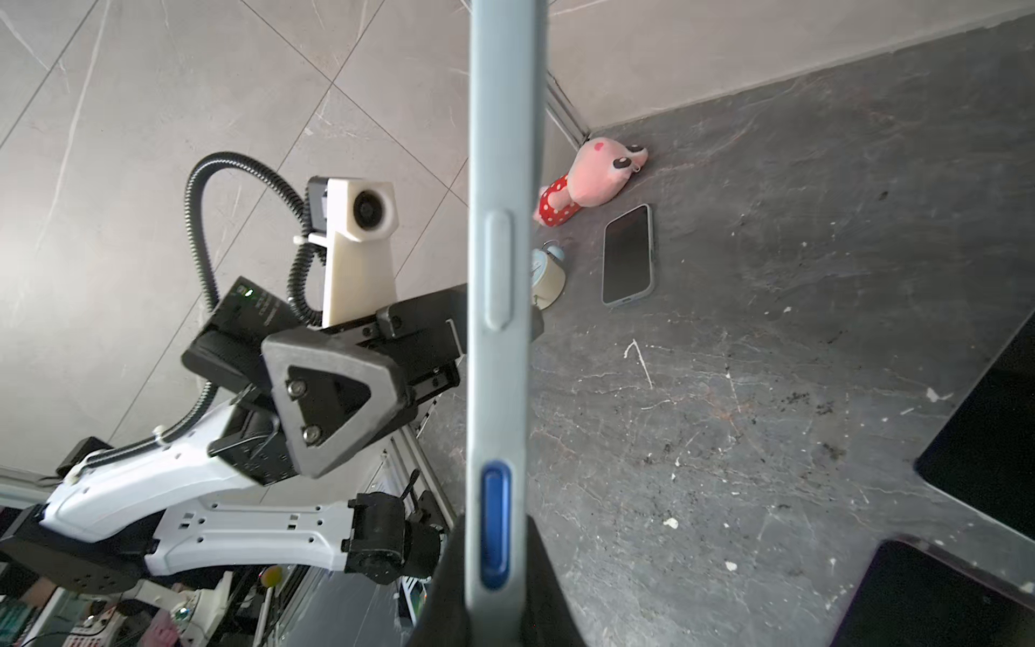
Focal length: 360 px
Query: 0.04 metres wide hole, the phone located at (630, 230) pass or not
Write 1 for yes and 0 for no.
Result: 0
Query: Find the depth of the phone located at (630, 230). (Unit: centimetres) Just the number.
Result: 53.2
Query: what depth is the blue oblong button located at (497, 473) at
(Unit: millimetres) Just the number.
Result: 57
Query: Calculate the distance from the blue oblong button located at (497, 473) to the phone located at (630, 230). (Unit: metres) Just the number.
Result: 0.537
